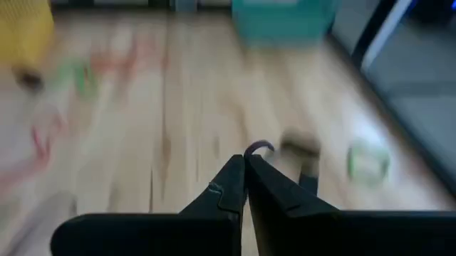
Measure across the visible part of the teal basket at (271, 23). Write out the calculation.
Physical size ≈ 19.1 cm
Edges: (234, 22), (331, 22)
Size in pixels = 331 − 234 = 97 px
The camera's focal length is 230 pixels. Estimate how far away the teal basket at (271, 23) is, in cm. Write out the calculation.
Depth = focal length × physical size / size in pixels = 230 × 19.1 / 97 = 45.3 cm
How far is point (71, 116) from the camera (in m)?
0.33
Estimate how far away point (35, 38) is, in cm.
39.4
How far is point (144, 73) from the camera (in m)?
0.40
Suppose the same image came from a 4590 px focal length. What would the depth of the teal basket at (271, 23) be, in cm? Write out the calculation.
Depth = focal length × physical size / size in pixels = 4590 × 19.1 / 97 = 903.8 cm
